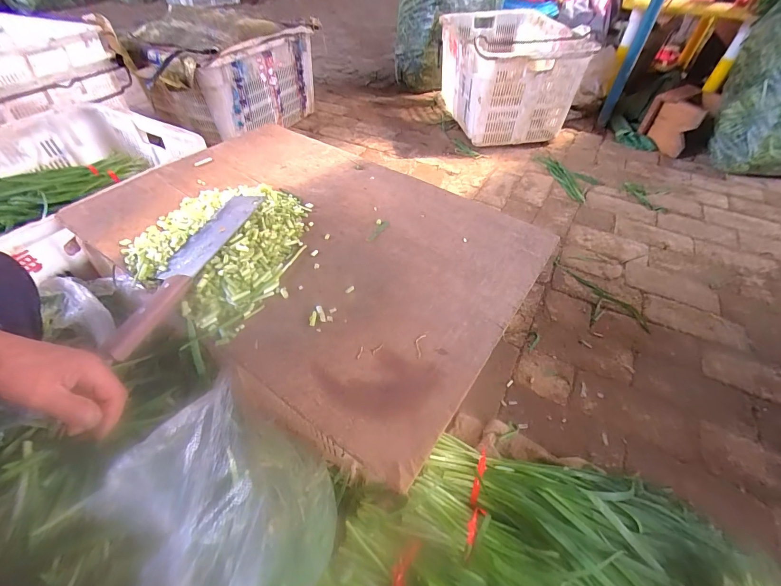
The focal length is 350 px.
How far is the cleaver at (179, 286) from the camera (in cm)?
46.2
